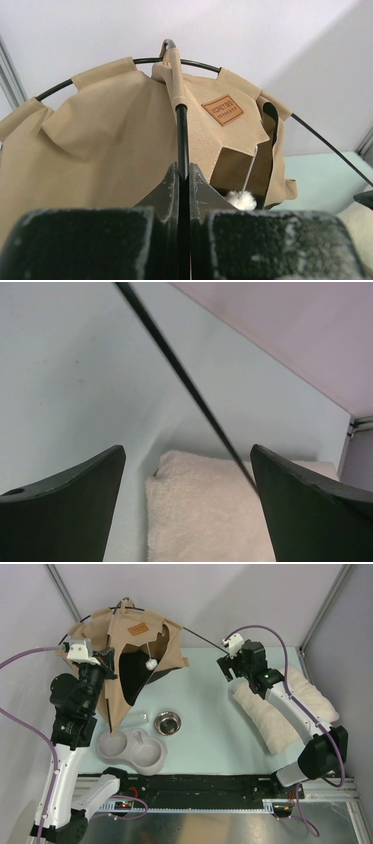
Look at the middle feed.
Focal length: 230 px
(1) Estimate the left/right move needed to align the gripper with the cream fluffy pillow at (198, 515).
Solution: Right: 1.3 cm
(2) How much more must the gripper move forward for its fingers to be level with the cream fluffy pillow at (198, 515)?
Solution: 0.7 cm
